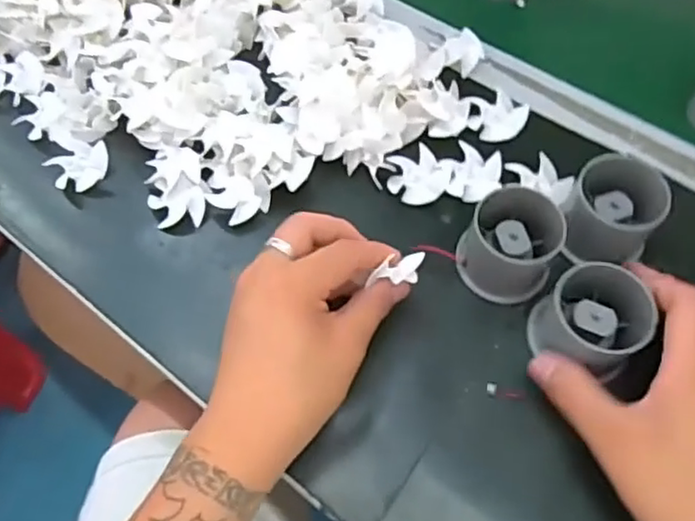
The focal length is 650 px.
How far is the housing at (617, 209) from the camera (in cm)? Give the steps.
Edges: (617, 153), (617, 264)
Actual size: about 6.7 cm
Apparent size = 264 - 153 = 111 px
Distance from the camera = focal length * actual size / apparent size = 650 * 6.7 / 111 = 39.2 cm
